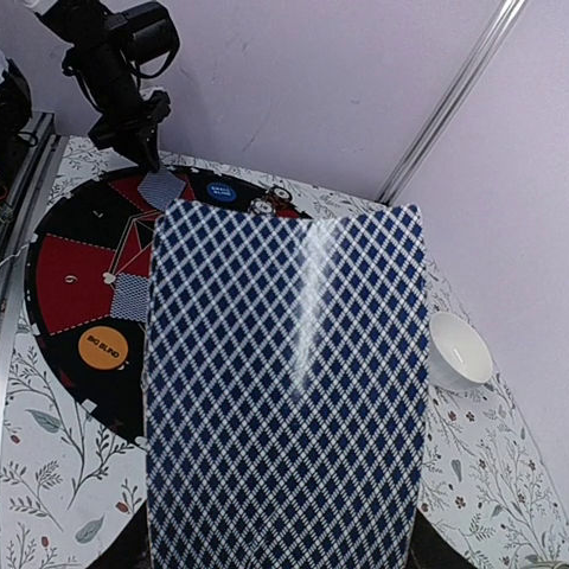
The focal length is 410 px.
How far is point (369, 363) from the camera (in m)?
0.073
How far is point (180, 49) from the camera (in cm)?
58.1
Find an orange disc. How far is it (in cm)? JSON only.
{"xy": [102, 346], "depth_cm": 35.8}
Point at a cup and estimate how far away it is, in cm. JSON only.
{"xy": [451, 337], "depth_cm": 54.2}
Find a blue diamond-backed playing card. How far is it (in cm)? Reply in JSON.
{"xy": [287, 352], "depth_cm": 7.4}
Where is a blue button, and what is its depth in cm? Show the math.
Position in the image: (221, 192)
Opposite edges: (207, 185), (234, 199)
Apparent size = sqrt((234 - 207)**2 + (199 - 185)**2) = 30 px
Physical size ~ 4.8 cm
Depth = focal length * physical size / apparent size = 410 * 4.8 / 30 = 65.6 cm
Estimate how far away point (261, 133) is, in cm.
73.9
